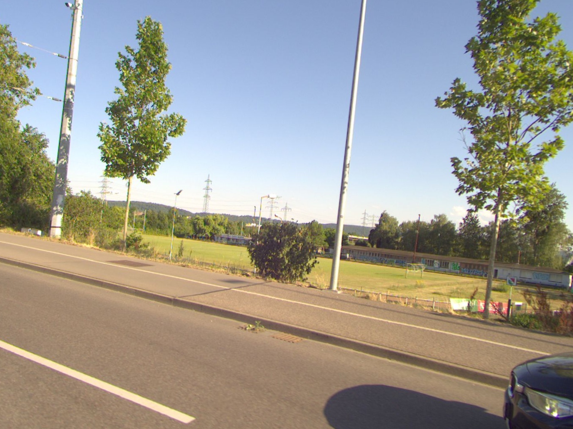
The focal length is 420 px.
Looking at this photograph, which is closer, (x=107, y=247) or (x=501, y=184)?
(x=501, y=184)

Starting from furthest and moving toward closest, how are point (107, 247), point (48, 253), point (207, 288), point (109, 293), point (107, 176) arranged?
1. point (107, 247)
2. point (107, 176)
3. point (48, 253)
4. point (207, 288)
5. point (109, 293)

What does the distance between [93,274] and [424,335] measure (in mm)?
7452

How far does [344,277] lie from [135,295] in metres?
55.7

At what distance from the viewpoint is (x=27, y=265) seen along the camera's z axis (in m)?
9.90

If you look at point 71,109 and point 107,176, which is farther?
point 71,109

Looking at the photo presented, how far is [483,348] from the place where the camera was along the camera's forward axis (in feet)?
22.8

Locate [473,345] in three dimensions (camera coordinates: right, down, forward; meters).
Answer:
(3.07, 2.10, 6.99)

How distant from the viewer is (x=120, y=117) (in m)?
16.2

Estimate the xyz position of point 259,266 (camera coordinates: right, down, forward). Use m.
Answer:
(-0.90, 1.62, 13.27)

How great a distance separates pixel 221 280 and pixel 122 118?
937 centimetres

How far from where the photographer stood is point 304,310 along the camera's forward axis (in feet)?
27.1

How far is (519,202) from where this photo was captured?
11.0m

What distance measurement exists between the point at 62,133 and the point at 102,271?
31.9ft

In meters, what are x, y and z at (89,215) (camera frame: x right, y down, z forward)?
(-11.54, 0.05, 23.67)

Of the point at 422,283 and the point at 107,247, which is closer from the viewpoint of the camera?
the point at 107,247

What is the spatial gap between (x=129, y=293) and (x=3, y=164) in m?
21.1

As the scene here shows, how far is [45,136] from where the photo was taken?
97.1 ft

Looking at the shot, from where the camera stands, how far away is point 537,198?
11038 mm

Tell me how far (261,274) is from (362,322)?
5915 mm

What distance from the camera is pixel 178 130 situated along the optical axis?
16.9m

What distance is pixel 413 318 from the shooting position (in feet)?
28.8

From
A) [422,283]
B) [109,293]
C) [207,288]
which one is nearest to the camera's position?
[109,293]
